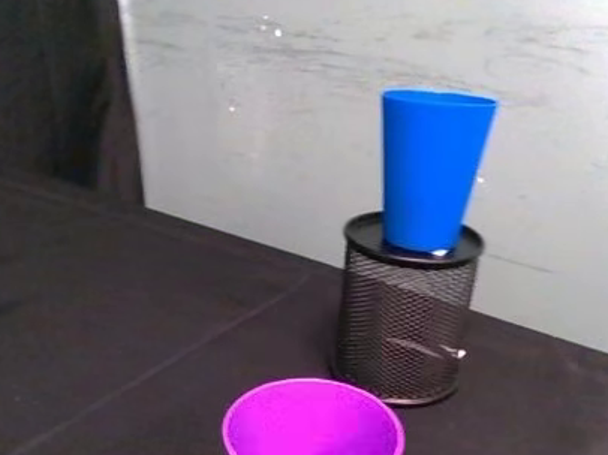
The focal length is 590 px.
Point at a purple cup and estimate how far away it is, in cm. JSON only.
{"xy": [315, 446], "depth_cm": 24.7}
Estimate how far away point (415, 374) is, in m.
0.359
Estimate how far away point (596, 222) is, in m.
0.666
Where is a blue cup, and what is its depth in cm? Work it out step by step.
Location: (435, 132)
Endpoints: (383, 168), (476, 175)
Size in the image = √((476 - 383)² + (175 - 168)²) = 93 px
Actual size ≈ 5.0 cm
Distance = focal length × actual size / size in the image = 590 × 5.0 / 93 = 31.7 cm
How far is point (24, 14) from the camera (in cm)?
82.3
